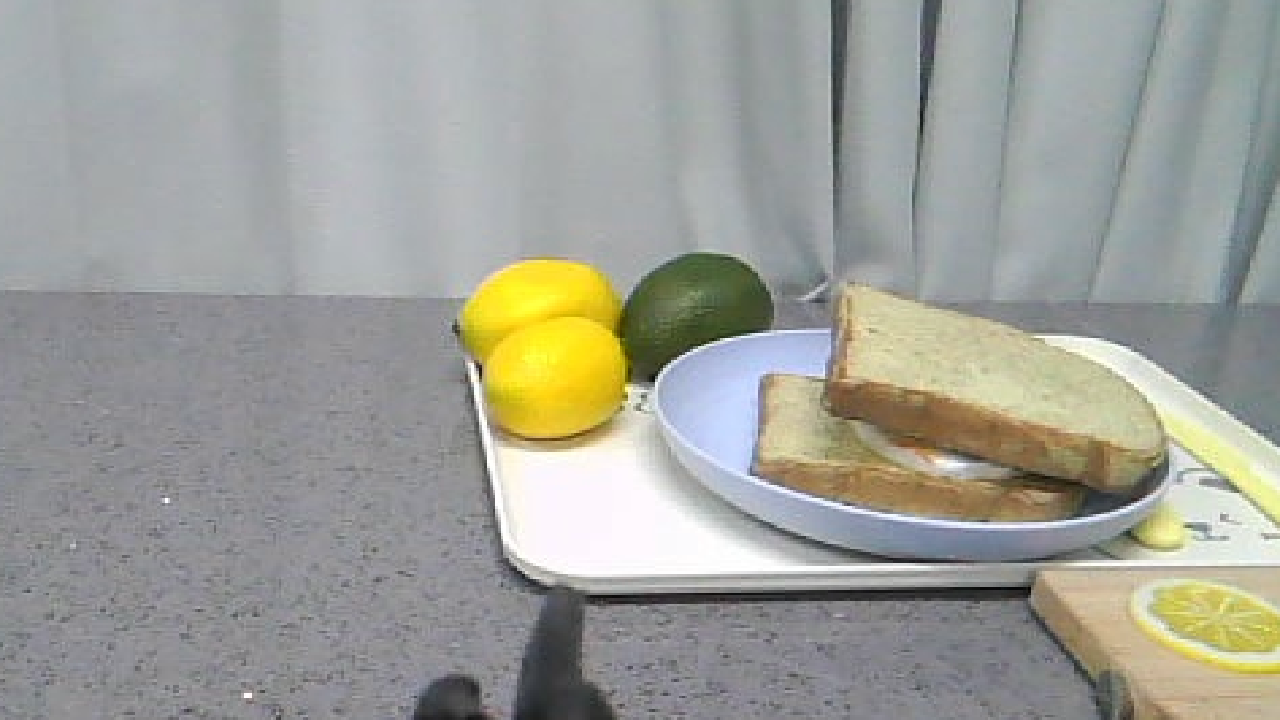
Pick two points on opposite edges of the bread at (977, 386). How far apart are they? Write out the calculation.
Actual size: about 14.0 cm
Edges: (834, 344), (1163, 441)
Size in the image = sqrt((1163 - 834)^2 + (441 - 344)^2) = 343 px
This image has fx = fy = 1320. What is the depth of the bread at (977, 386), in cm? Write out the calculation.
Depth = focal length * actual size / size in the image = 1320 * 14.0 / 343 = 53.9 cm
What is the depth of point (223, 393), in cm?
67.3
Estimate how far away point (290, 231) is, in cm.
80.5
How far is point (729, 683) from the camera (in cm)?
46.1
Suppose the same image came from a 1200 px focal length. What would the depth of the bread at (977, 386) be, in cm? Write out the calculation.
Depth = focal length * actual size / size in the image = 1200 * 14.0 / 343 = 49.0 cm
